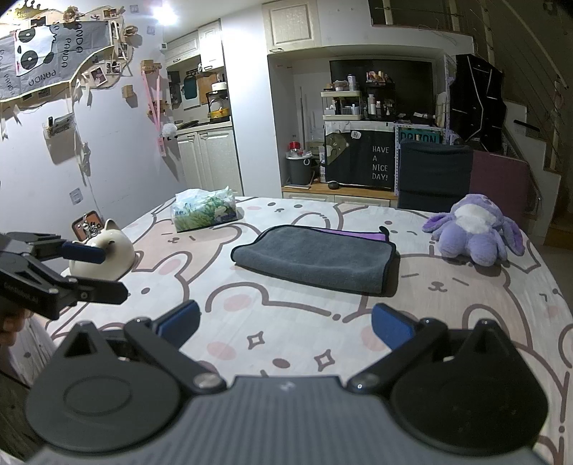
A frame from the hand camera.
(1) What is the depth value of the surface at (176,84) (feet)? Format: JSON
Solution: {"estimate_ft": 9.1}
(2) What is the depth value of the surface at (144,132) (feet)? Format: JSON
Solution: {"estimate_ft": 3.6}
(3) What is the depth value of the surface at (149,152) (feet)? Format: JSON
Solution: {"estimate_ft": 3.7}
